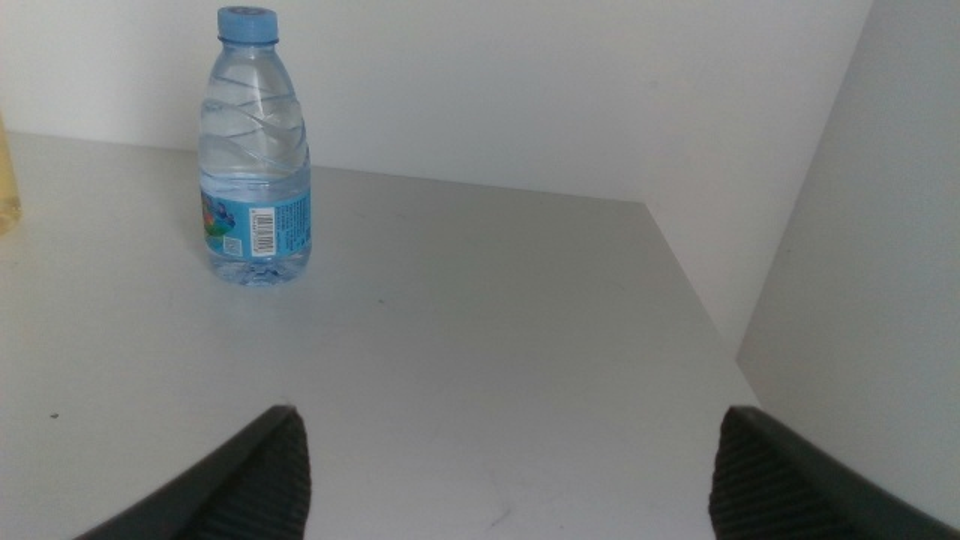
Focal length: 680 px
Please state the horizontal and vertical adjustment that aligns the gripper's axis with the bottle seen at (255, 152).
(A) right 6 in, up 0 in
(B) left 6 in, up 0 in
(B)
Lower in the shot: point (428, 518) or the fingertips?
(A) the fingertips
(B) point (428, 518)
(B)
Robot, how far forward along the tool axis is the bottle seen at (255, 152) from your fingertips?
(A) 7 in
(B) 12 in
(B)
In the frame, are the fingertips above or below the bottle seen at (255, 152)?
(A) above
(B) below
(B)
